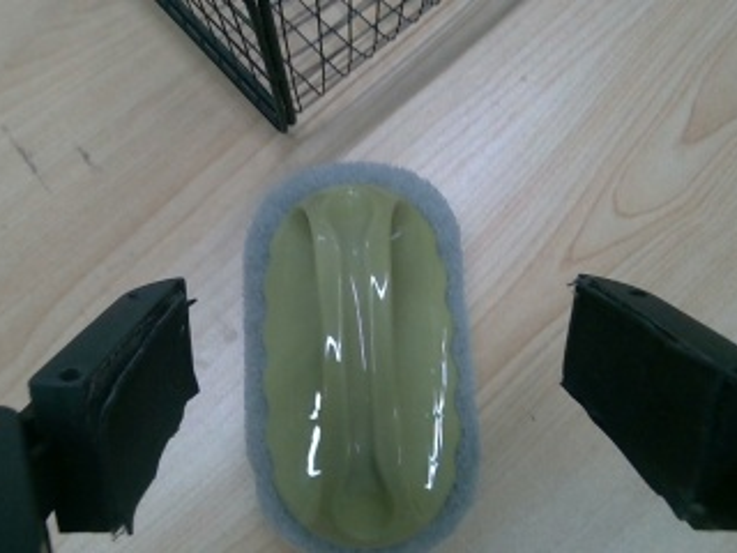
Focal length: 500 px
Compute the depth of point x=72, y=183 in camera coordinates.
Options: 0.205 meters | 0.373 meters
0.205 meters
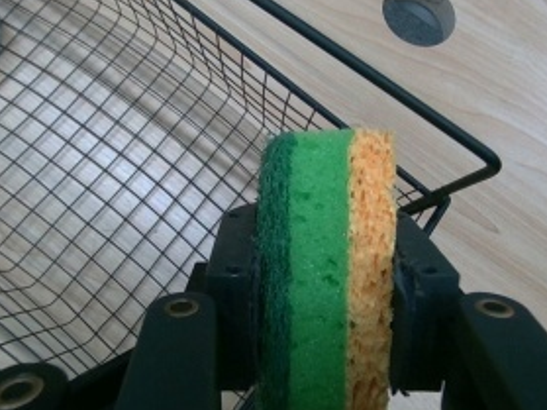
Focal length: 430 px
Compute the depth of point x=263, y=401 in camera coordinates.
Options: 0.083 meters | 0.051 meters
0.083 meters
